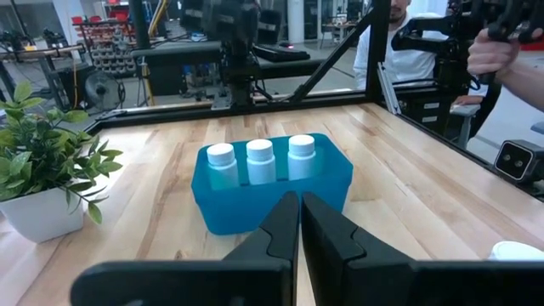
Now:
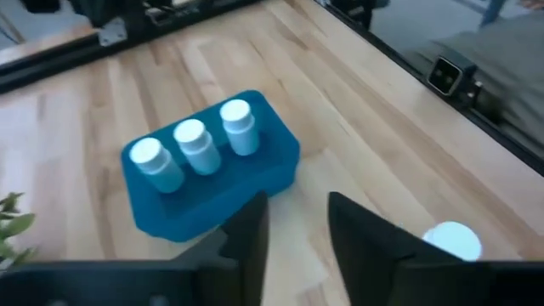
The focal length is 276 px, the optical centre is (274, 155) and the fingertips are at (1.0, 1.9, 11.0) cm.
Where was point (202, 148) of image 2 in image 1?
[265, 161]
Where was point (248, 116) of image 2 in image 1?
[312, 146]
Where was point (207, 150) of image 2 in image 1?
[268, 165]
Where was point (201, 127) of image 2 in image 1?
[271, 144]
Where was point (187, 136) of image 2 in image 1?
[258, 146]
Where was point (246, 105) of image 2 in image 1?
[313, 139]
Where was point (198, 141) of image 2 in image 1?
[265, 152]
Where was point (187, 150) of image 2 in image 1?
[252, 159]
